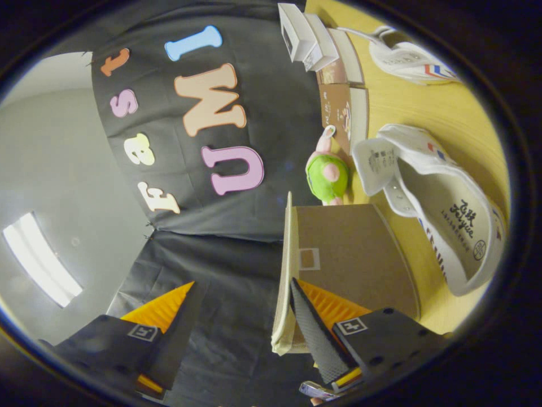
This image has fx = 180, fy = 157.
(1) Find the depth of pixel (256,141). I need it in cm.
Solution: 78
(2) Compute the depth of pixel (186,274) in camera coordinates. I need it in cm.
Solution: 91
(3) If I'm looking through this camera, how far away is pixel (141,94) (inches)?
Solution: 23
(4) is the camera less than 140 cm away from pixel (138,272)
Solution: yep
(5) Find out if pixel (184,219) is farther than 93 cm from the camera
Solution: yep
